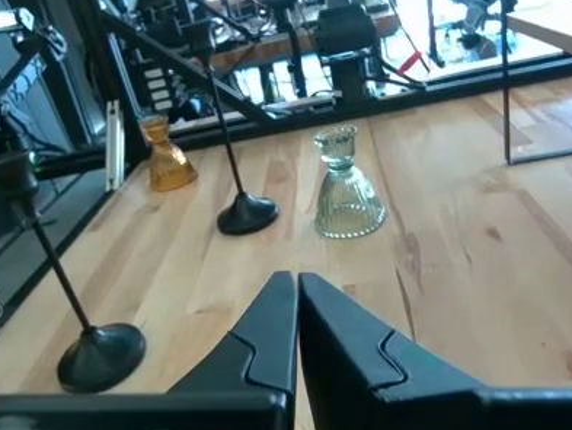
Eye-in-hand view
**Is the surface at (400,407) more than 2.4 cm from where the picture was taken?**
yes

**If I'm looking through this camera, how far away is the surface at (357,414)?**
6.7 cm

**Depth of the surface at (242,60) from the viewer?**
172.7 cm

**Work out how far the surface at (483,403) is from the camera's viewpoint.**
3.9 cm

**Give me the direct distance from the surface at (483,403) to the surface at (242,60).**
179.4 cm

**Work out how far the surface at (296,293) is from the surface at (255,239).**
38.2 cm

**How far away does the surface at (255,239) sit from the point where this was shot?**
47.3 cm

**Between the surface at (296,293) and the surface at (462,120), which is further from where the shot was taken?**
the surface at (462,120)

